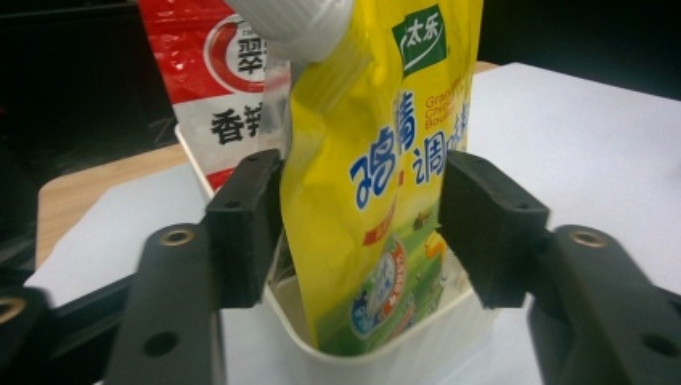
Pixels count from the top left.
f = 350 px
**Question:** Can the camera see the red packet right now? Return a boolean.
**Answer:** True

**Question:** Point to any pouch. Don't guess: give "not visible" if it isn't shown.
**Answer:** (378, 199)

